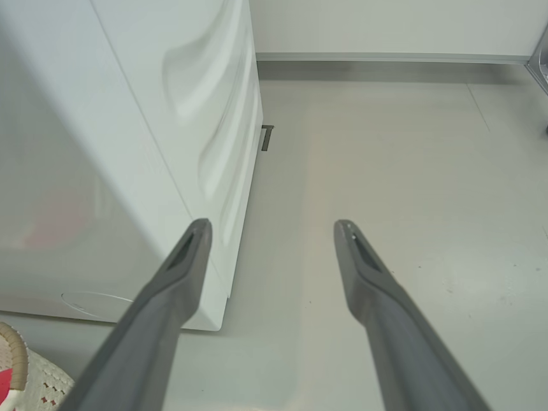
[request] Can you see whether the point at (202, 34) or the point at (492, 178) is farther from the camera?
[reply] The point at (492, 178).
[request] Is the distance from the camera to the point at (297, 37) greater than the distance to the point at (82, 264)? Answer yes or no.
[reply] Yes.
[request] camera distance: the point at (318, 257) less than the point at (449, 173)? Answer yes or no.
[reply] Yes.
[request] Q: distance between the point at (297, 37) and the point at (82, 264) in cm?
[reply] About 58.4cm.
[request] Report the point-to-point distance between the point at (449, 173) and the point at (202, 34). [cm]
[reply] About 45.2cm.
